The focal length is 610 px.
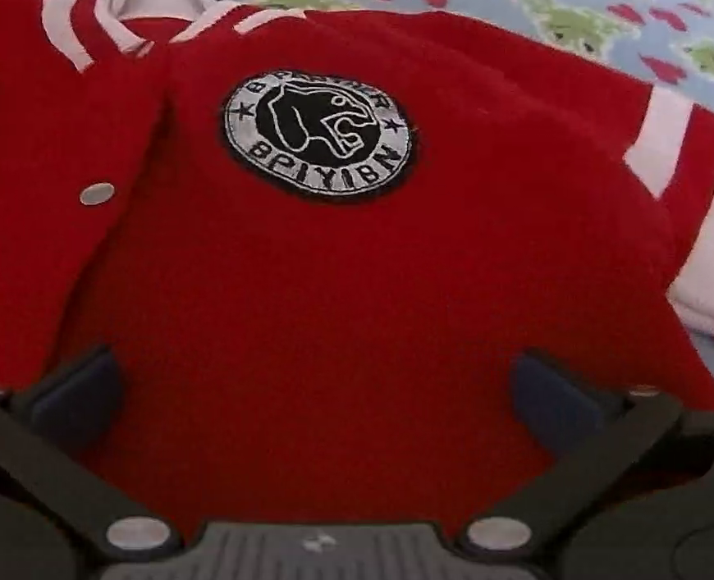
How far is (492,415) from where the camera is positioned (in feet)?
0.442

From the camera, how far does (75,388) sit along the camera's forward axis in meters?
0.105

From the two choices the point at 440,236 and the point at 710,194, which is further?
the point at 710,194

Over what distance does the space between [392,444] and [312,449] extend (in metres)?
0.017

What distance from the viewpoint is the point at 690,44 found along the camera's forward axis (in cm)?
34.0

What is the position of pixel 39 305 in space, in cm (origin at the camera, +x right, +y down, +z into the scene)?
(-8.3, 0.6, 14.6)

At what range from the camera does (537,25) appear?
0.337 m

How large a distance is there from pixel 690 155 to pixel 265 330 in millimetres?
181

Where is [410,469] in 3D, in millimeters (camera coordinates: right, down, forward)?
(11, 38, 126)

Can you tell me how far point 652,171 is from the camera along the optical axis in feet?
0.700

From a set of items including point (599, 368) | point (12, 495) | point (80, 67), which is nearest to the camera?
point (12, 495)

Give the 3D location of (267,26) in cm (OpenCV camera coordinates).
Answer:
(-3.5, -10.4, 22.5)

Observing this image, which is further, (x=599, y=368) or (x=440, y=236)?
(x=440, y=236)

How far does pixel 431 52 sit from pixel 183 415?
0.172 meters

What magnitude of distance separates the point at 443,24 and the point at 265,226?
0.520ft

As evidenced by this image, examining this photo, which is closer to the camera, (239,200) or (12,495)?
(12,495)

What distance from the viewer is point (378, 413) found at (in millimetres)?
135

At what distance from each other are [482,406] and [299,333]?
0.155ft

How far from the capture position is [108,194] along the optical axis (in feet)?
0.587

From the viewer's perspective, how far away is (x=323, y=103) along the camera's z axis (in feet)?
0.660

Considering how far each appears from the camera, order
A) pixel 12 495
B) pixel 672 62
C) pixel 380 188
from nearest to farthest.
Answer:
pixel 12 495 → pixel 380 188 → pixel 672 62

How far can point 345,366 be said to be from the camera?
143 millimetres

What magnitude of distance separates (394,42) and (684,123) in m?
0.129
